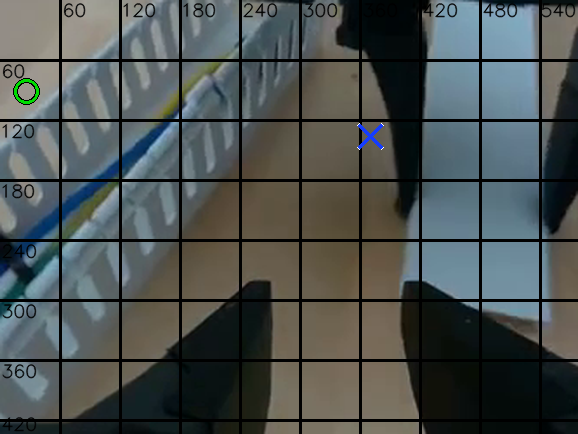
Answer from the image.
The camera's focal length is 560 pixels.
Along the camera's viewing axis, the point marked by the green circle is 0.268 meters out.
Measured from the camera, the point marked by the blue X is 0.252 meters away.
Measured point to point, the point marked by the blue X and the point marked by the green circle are 0.165 meters apart.
